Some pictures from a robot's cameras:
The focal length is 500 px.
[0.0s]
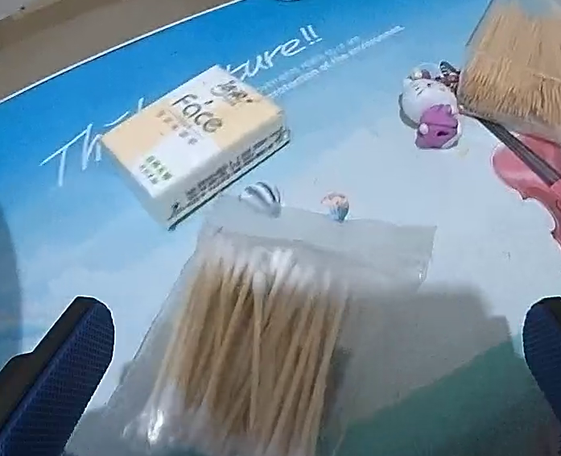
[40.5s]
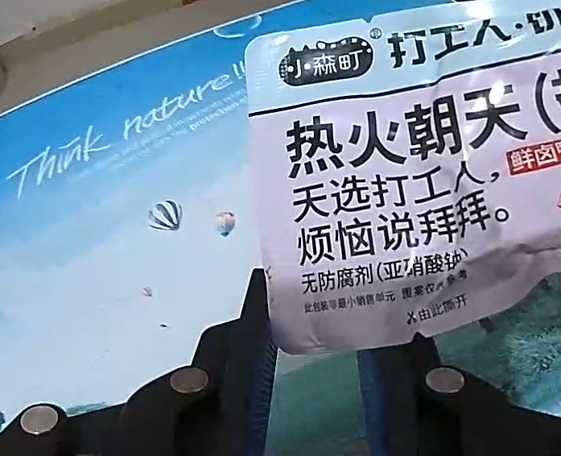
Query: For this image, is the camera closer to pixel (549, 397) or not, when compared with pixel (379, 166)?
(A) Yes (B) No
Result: B
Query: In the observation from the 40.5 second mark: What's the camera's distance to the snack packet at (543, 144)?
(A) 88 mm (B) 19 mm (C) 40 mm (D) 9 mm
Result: A
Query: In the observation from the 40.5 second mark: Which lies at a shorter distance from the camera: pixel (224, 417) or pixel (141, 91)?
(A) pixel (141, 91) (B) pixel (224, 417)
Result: B
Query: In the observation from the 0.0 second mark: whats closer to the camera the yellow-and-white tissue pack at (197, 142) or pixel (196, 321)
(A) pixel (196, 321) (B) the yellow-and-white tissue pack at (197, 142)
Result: A
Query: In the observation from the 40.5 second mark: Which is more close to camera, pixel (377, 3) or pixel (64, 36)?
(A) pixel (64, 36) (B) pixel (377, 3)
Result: B
